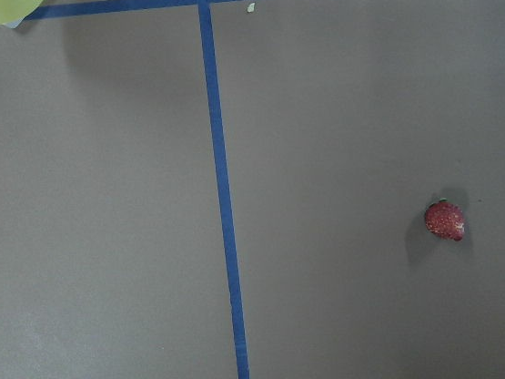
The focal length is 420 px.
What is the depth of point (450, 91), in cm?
36.4
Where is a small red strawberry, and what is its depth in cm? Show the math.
Position in the image: (444, 217)
Endpoints: (437, 235), (455, 205)
Apparent size = √((455 − 437)² + (235 − 205)²) = 35 px
Real size ≈ 2.9 cm
Distance from the camera = focal length × real size ÷ apparent size = 420 × 2.9 ÷ 35 = 34.8 cm
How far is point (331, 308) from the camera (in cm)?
37.3
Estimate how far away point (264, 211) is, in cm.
36.4
